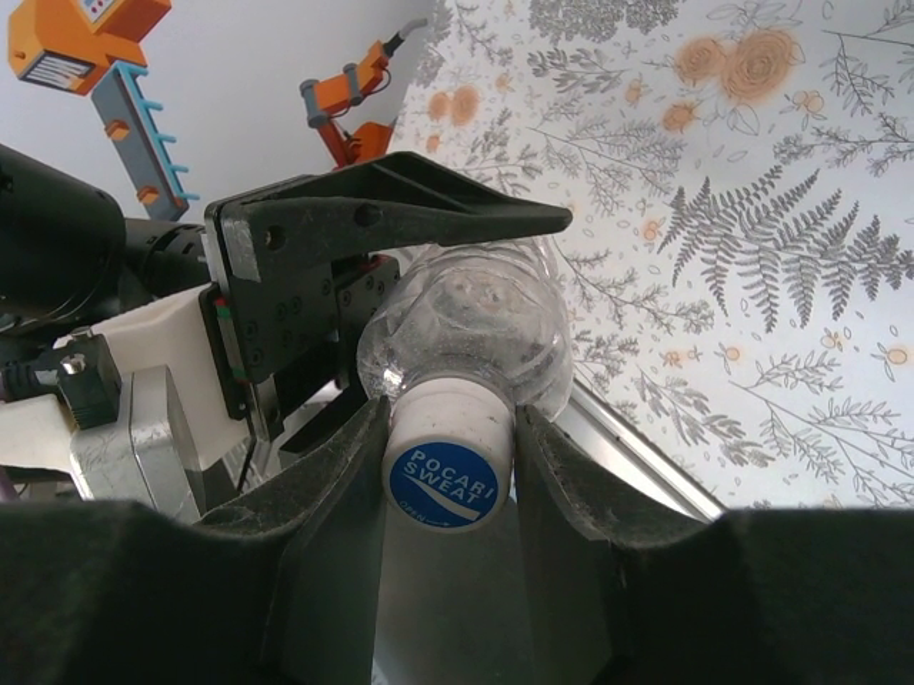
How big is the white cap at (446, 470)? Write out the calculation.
Actual size ~ 3.6 cm
Endpoints: (439, 531), (457, 378)
Apparent size = sqrt((457 - 439)**2 + (531 - 378)**2) = 154 px
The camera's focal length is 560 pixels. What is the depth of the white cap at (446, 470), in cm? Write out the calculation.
Distance = focal length * actual size / apparent size = 560 * 3.6 / 154 = 13.1 cm
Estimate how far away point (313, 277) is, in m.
0.206
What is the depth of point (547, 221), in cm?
20.9
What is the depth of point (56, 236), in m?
0.192
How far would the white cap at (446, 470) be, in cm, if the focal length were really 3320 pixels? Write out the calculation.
Distance = focal length * actual size / apparent size = 3320 * 3.6 / 154 = 77.6 cm
